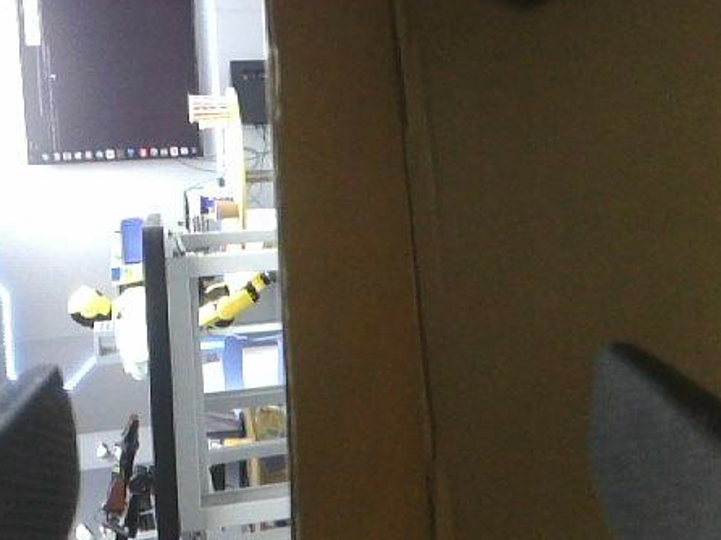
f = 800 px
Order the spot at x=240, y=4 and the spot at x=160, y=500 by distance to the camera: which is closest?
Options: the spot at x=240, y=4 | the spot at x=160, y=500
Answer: the spot at x=160, y=500
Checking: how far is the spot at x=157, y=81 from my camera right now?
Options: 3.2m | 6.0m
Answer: 6.0m
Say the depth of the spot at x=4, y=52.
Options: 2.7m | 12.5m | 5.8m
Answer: 5.8m
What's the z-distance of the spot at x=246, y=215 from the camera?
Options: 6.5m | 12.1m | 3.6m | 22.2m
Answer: 3.6m
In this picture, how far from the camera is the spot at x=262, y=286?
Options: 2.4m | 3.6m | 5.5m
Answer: 3.6m
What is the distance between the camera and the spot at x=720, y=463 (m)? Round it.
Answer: 0.1m
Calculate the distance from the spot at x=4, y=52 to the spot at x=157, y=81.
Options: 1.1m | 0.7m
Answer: 1.1m
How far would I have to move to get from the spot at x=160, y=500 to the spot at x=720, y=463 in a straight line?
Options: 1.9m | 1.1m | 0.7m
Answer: 1.9m
